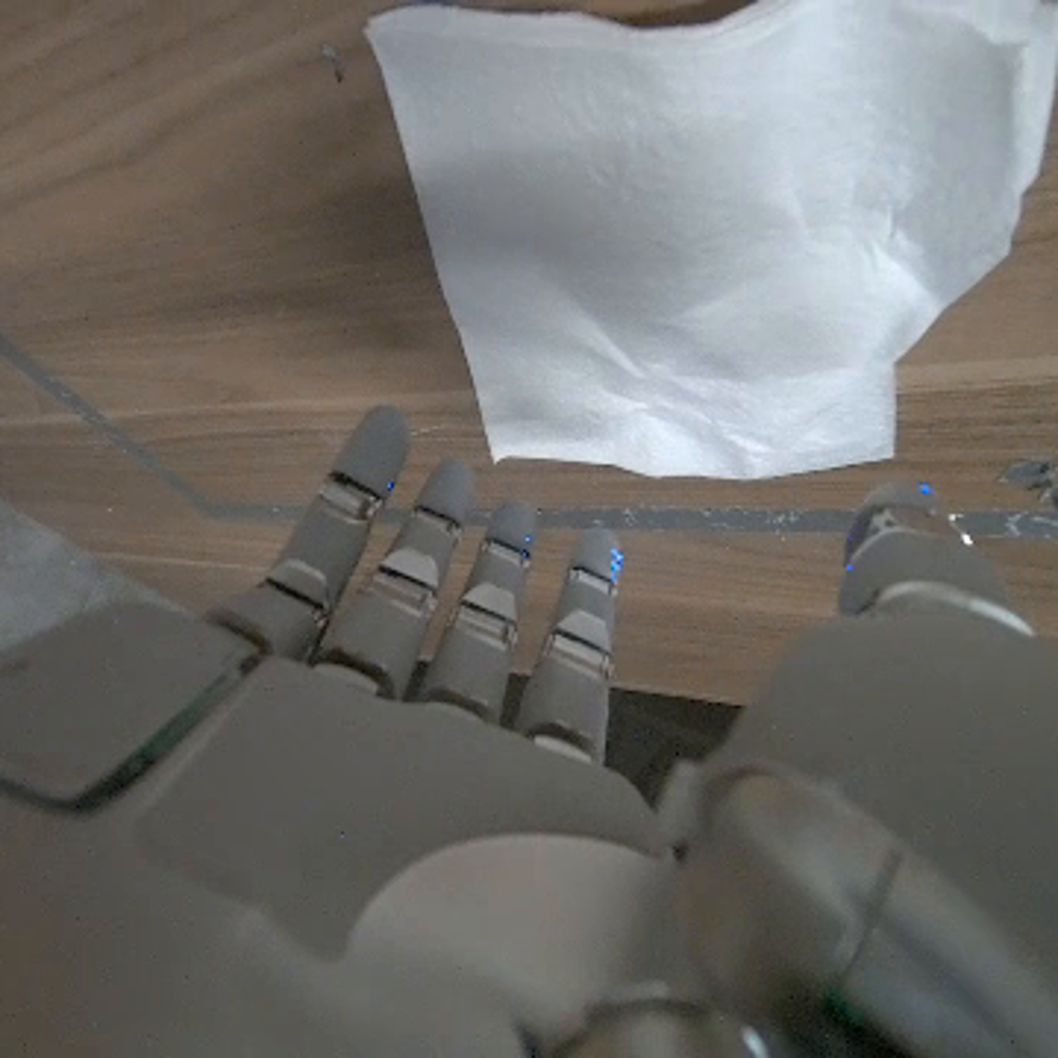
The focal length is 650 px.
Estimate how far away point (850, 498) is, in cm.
24.3
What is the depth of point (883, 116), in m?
0.133
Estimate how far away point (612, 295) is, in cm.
19.0
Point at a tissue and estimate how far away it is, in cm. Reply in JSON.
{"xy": [715, 218], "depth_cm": 16.2}
